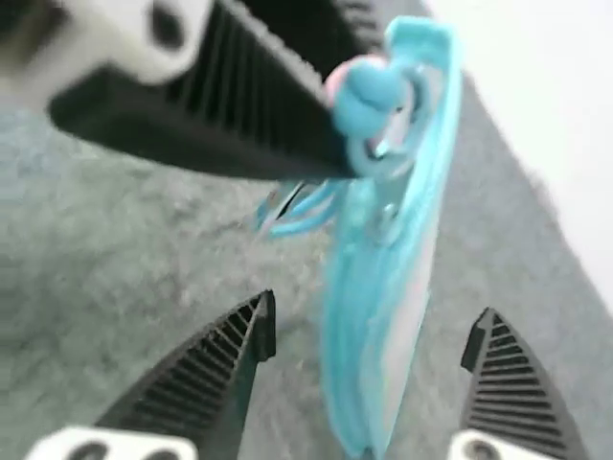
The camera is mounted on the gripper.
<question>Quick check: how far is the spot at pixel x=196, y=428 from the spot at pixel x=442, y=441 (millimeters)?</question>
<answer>The distance is about 252 mm.</answer>
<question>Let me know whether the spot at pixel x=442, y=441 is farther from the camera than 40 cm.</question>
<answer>no</answer>
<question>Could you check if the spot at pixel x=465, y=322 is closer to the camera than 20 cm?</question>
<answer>no</answer>
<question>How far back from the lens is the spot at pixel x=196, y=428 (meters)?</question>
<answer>Roughly 0.081 m.</answer>
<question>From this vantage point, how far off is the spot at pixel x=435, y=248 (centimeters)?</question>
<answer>The depth is 35.3 cm.</answer>
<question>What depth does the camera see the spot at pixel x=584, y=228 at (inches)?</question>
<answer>Close to 16.3 in.</answer>
